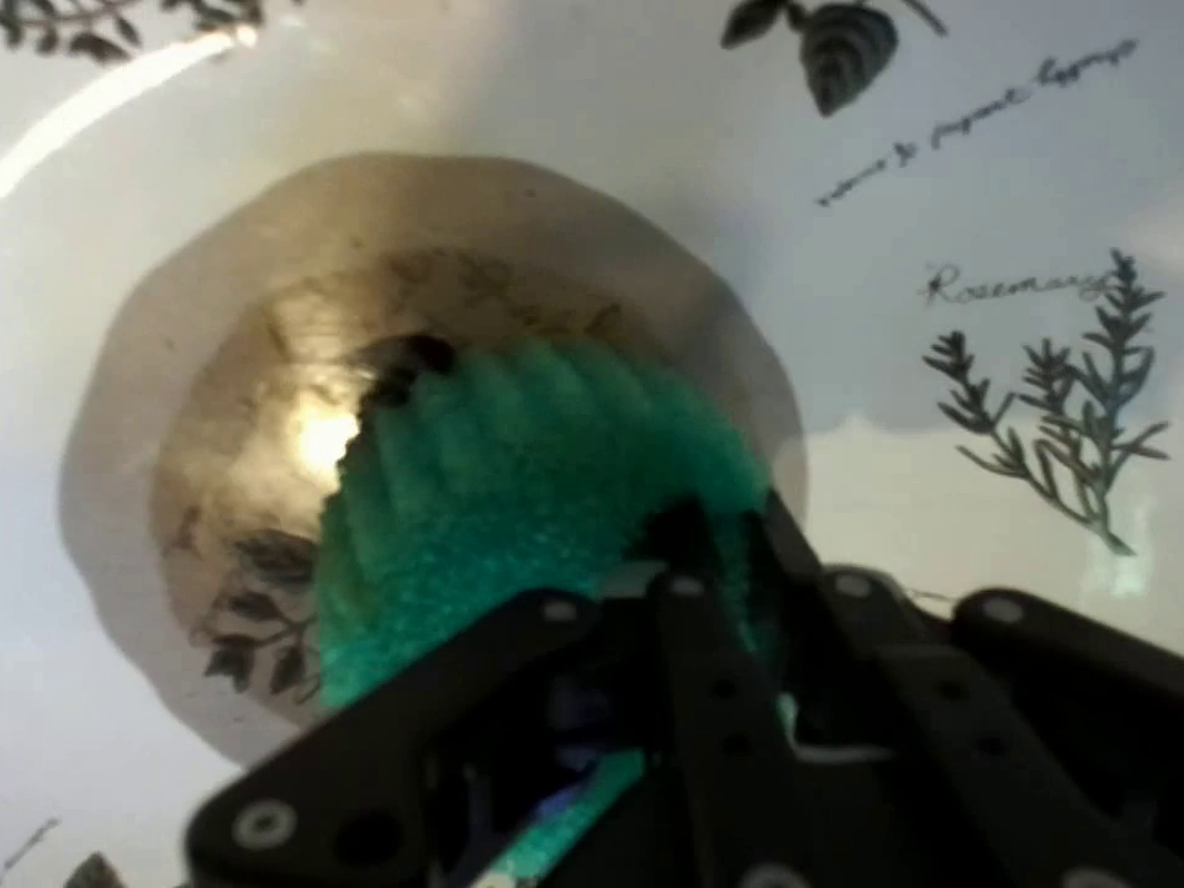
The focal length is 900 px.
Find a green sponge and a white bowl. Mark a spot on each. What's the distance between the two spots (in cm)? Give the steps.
Green sponge: pixel (542, 445), depth ≈ 14.3 cm
White bowl: pixel (43, 211), depth ≈ 15.6 cm
Offset in the image plane ≈ 9.5 cm
Depth offset = 15.6 − 14.3 = 1.3 cm
Straight-line distance = √(offset in the image plane² + depth offset²) = √(9.5² + 1.3²) = 9.6 cm
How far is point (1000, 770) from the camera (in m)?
0.085
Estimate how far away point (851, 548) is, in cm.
19.4
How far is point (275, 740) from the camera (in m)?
0.203
